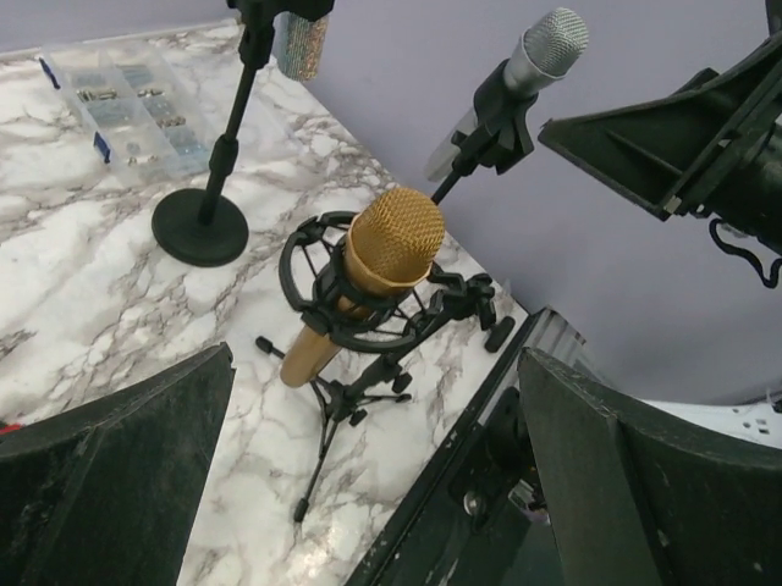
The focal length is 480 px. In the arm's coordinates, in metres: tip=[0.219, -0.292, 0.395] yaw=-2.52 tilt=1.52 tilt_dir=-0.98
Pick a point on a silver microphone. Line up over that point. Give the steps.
Silver microphone: pixel (555, 42)
Going straight down, the gripper lands at: (187, 544)
Error right in the image: about 0.135 m
Error up in the image: about 0.299 m
Image right, in the arm's axes = (cos(yaw), sin(yaw)) = (cos(-2.52), sin(-2.52)) = (-0.813, -0.582)
Image up, in the arm's axes = (-sin(yaw), cos(yaw)) = (0.582, -0.813)
Move = error right * image right + error up * image up = 0.135 * (-0.813, -0.582) + 0.299 * (0.582, -0.813) = (0.064, -0.322) m
Goal = tip + move = (0.219, -0.292) + (0.064, -0.322) = (0.283, -0.614) m
Distance to move = sqrt(0.064^2 + (-0.322)^2) = 0.328 m
Lined up to begin with (within 0.02 m)? 0.328 >= 0.02, so no
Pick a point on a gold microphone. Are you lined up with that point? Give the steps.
Gold microphone: pixel (395, 237)
Going straight down, the gripper lands at: (187, 544)
Error right in the image: about 0.024 m
Error up in the image: about 0.086 m
Image right, in the arm's axes = (cos(yaw), sin(yaw)) = (cos(-2.52), sin(-2.52)) = (-0.813, -0.582)
Image up, in the arm's axes = (-sin(yaw), cos(yaw)) = (0.582, -0.813)
Move = error right * image right + error up * image up = 0.024 * (-0.813, -0.582) + 0.086 * (0.582, -0.813) = (0.031, -0.084) m
Goal = tip + move = (0.219, -0.292) + (0.031, -0.084) = (0.250, -0.376) m
Distance to move = sqrt(0.031^2 + (-0.084)^2) = 0.090 m
Lined up (within 0.02 m)? 0.090 >= 0.02, so no
